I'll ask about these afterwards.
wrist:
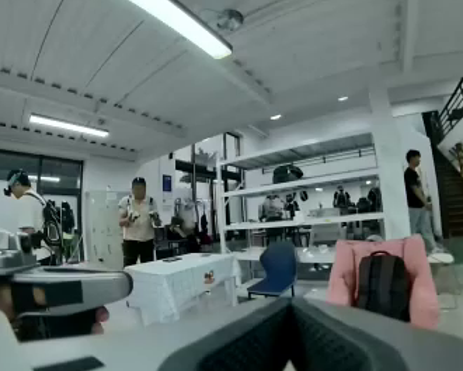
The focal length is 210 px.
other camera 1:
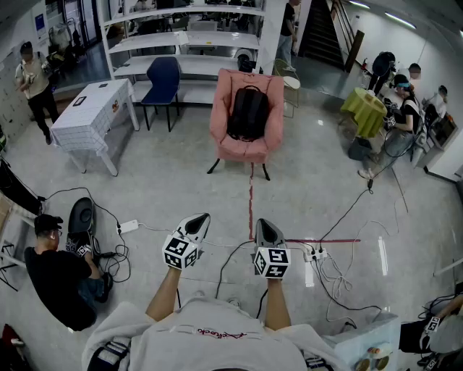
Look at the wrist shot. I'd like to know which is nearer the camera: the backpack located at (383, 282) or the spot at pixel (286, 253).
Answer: backpack located at (383, 282)
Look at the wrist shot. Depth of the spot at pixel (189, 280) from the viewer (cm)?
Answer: 159
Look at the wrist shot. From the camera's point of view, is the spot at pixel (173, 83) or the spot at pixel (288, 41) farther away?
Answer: spot at pixel (173, 83)
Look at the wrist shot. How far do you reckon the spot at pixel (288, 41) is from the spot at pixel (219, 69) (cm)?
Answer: 80
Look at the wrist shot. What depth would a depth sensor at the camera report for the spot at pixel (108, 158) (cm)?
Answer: 487
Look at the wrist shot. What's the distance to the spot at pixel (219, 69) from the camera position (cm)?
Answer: 221
